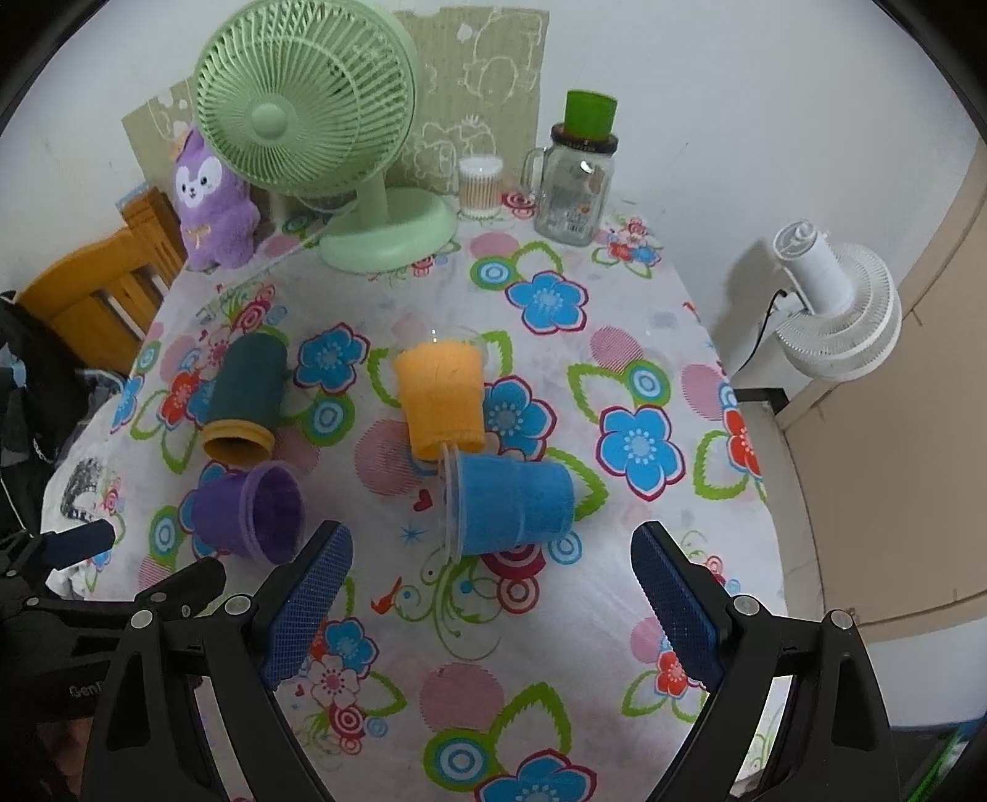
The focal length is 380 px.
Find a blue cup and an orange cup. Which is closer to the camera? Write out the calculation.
Blue cup: at (509, 503), depth ≈ 21.6 cm
Orange cup: at (441, 398), depth ≈ 25.5 cm
Comparison: 21.6 < 25.5
Answer: blue cup
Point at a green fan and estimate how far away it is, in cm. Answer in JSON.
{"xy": [346, 161], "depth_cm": 23.9}
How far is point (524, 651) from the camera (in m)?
0.228
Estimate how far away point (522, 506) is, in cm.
21.8
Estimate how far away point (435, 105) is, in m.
0.353
